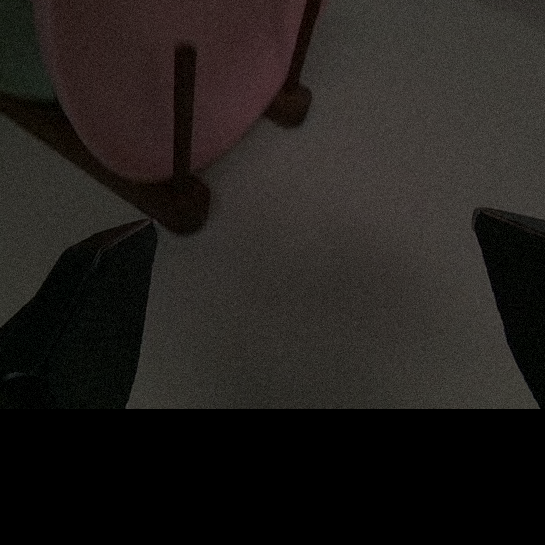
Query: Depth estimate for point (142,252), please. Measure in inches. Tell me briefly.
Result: Estimated at 3.6 in.
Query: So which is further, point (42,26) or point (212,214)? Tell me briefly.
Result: Point (212,214) is the farther one.
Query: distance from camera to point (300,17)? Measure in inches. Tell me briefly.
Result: Estimated at 10.3 in.
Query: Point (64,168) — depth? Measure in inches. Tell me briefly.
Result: Estimated at 9.3 in.
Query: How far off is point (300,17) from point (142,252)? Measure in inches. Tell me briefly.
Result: Around 8.2 in.
